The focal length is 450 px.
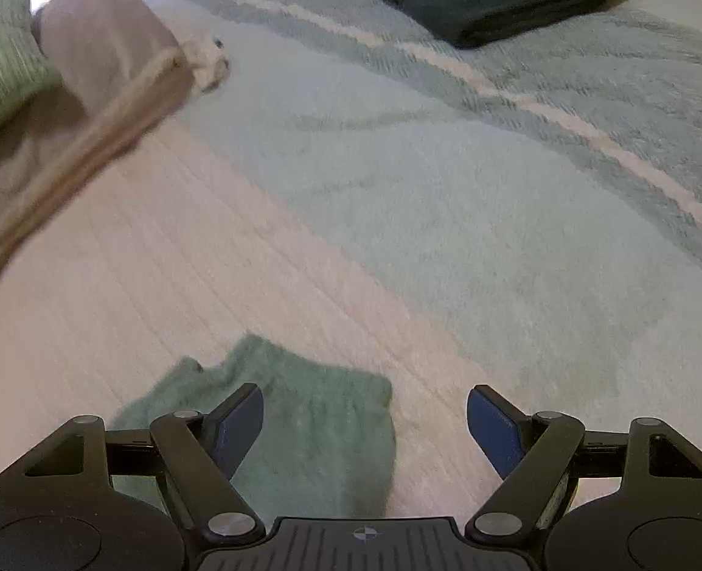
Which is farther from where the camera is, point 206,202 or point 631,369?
point 206,202

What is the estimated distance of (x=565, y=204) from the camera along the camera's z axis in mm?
363

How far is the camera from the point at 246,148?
489 millimetres

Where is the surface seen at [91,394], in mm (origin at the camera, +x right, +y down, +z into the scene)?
(-256, 108, 392)

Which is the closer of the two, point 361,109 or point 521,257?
point 521,257

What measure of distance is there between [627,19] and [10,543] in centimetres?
71.8

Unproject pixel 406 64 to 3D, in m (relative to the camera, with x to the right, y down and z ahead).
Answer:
(0.064, -0.259, 0.492)

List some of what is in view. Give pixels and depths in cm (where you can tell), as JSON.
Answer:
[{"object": "bed", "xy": [487, 227], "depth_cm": 37.1}, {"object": "pants", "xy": [317, 429]}]

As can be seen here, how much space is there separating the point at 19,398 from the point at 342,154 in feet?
1.500

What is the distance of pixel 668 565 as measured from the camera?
0.137 feet

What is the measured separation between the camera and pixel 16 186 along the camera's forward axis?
49.9 centimetres

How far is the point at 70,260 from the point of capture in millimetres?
482

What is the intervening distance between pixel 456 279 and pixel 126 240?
0.356m

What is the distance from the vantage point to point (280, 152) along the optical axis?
0.472 metres

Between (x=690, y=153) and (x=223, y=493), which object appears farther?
(x=690, y=153)

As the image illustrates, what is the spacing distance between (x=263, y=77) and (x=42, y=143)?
1.048ft

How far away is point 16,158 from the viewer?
0.482 m

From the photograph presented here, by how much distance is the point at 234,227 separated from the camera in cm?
43.8
